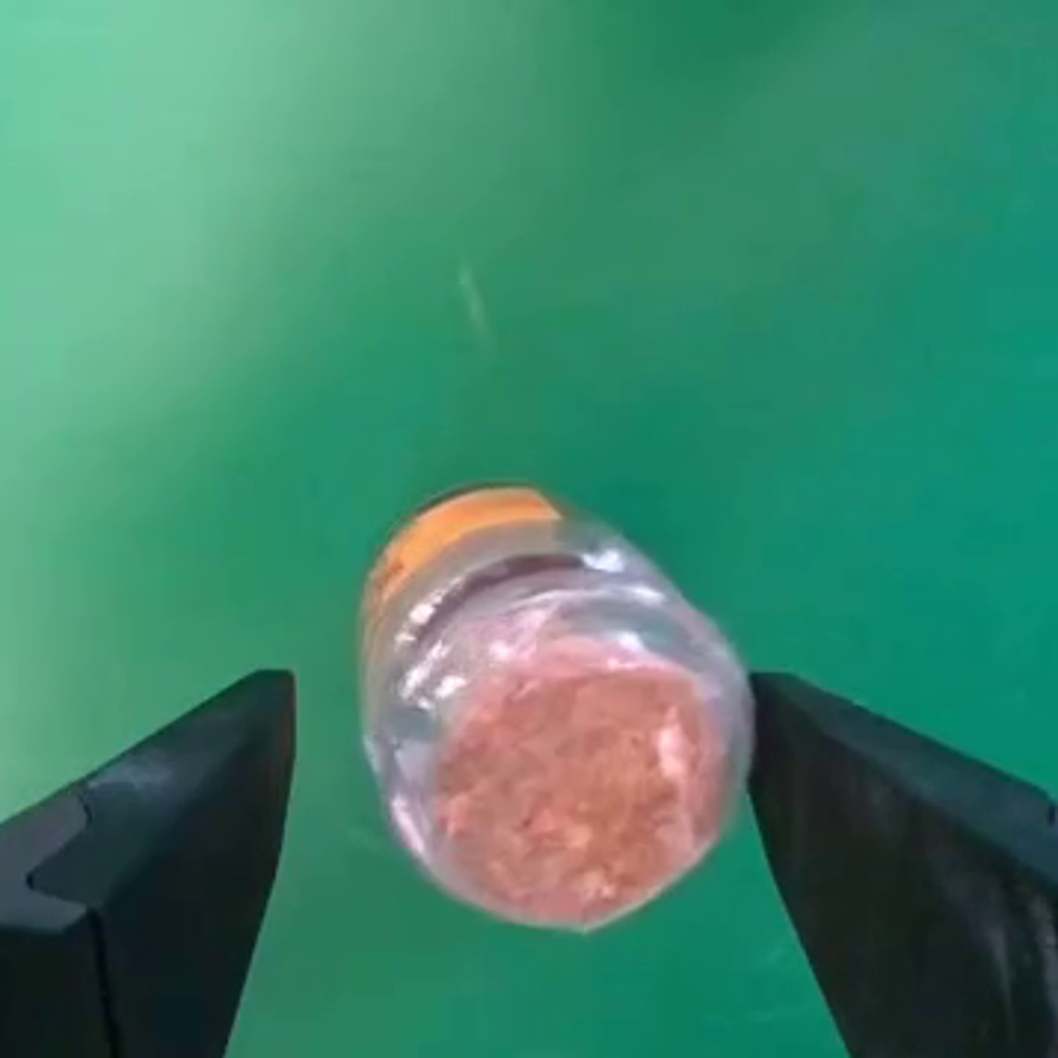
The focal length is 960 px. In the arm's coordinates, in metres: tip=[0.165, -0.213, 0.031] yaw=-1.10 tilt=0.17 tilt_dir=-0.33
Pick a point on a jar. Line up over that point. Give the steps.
Jar: at (549, 712)
Spot straight below the gripper: (491, 710)
Error right in the image ≈ 0.001 m
Error up in the image ≈ 0.008 m
Image right, in the arm's axes = (cos(yaw), sin(yaw)) = (cos(-1.10), sin(-1.10)) = (0.454, -0.891)
Image up, in the arm's axes = (-sin(yaw), cos(yaw)) = (0.891, 0.454)
Move = error right × image right + error up × image up = 0.001 × (0.454, -0.891) + 0.008 × (0.891, 0.454) = (0.008, 0.003) m
Goal = tip + move = (0.165, -0.213) + (0.008, 0.003) = (0.173, -0.210) m
Distance to move = √(0.008² + 0.003²) = 0.009 m
Already lined up (within 0.02 m)? 0.009 < 0.02, so yes
